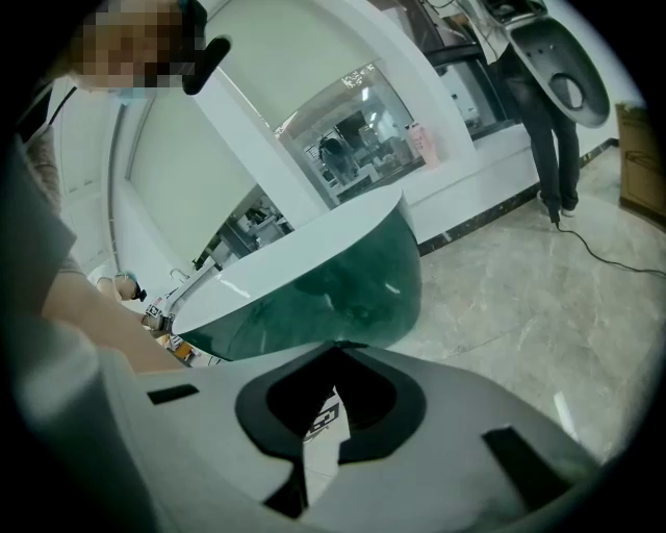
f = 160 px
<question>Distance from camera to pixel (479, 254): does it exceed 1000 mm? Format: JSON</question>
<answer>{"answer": false}</answer>
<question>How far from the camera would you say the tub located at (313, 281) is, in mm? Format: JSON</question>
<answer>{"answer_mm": 340}</answer>
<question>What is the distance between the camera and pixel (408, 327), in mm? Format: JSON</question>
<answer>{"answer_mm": 551}</answer>
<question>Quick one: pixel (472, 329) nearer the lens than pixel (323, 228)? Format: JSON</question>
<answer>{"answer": true}</answer>
